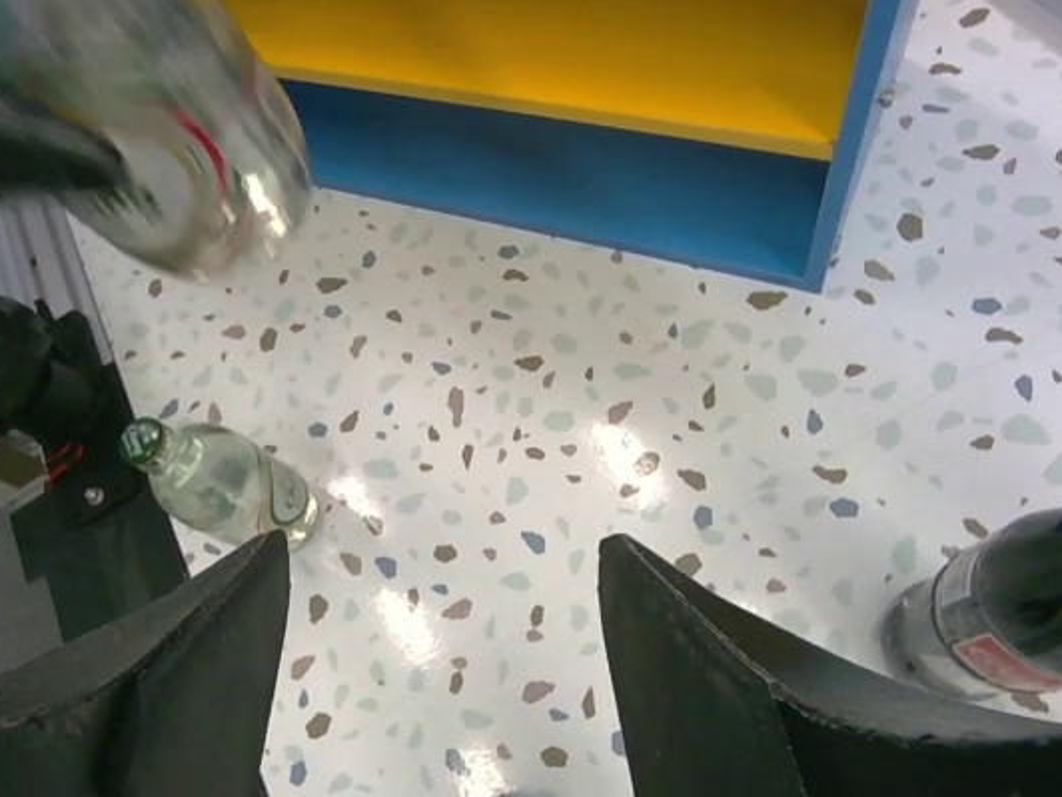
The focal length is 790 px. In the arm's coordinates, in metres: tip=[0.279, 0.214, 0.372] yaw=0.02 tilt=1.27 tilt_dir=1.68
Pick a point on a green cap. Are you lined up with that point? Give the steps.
Green cap: pixel (142, 440)
Where the gripper would land if lowered vertically: (613, 703)
Error right in the picture: about -0.222 m
Error up in the picture: about 0.127 m
Picture right, in the arm's axes = (cos(yaw), sin(yaw)) = (cos(0.02), sin(0.02)) = (1.000, 0.020)
Picture up, in the arm's axes = (-sin(yaw), cos(yaw)) = (-0.020, 1.000)
Move = error right * picture right + error up * picture up = -0.222 * (1.000, 0.020) + 0.127 * (-0.020, 1.000) = (-0.225, 0.123) m
Goal = tip + move = (0.279, 0.214) + (-0.225, 0.123) = (0.054, 0.337) m
Distance to move = sqrt((-0.225)^2 + 0.123^2) = 0.256 m
Lined up (within 0.02 m)? 0.256 >= 0.02, so no
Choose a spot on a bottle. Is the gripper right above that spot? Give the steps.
Bottle: pixel (214, 480)
Where the gripper would land if lowered vertically: (613, 703)
Error right in the picture: about -0.206 m
Error up in the picture: about 0.118 m
Picture right, in the arm's axes = (cos(yaw), sin(yaw)) = (cos(0.02), sin(0.02)) = (1.000, 0.020)
Picture up, in the arm's axes = (-sin(yaw), cos(yaw)) = (-0.020, 1.000)
Move = error right * picture right + error up * picture up = -0.206 * (1.000, 0.020) + 0.118 * (-0.020, 1.000) = (-0.208, 0.114) m
Goal = tip + move = (0.279, 0.214) + (-0.208, 0.114) = (0.071, 0.328) m
Distance to move = sqrt((-0.208)^2 + 0.114^2) = 0.237 m
Lined up (within 0.02 m)? 0.237 >= 0.02, so no
